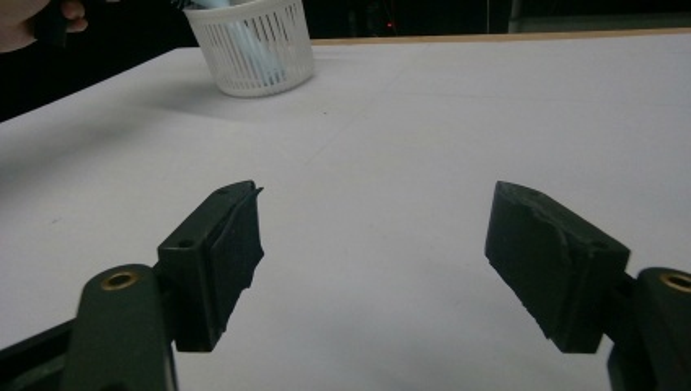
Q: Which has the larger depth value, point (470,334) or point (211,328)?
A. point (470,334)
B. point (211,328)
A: A. point (470,334)
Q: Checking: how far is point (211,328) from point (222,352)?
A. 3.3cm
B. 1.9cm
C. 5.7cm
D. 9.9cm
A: D. 9.9cm
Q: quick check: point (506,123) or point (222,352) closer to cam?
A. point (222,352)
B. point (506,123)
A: A. point (222,352)
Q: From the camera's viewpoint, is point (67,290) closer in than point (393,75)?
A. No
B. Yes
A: B. Yes
